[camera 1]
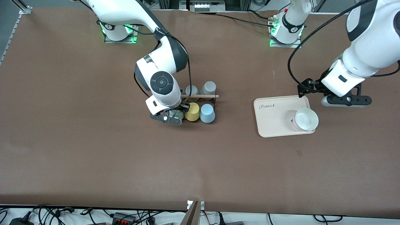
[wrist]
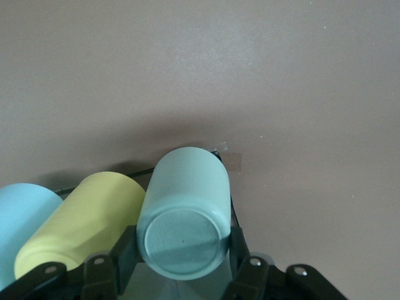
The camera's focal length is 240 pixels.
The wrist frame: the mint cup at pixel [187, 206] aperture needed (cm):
5.3
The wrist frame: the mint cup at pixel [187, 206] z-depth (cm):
13.3
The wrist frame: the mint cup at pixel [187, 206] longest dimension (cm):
9.9
